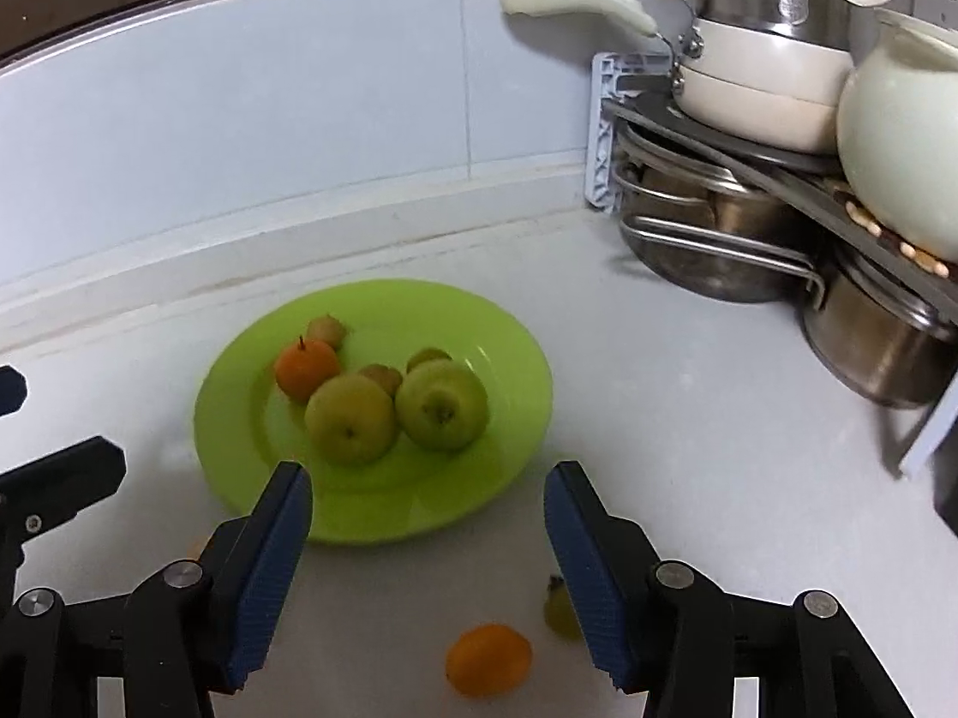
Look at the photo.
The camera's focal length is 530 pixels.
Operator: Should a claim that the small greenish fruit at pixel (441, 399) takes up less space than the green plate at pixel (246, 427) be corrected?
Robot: no
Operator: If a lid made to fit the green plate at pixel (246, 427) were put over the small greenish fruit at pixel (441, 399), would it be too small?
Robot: no
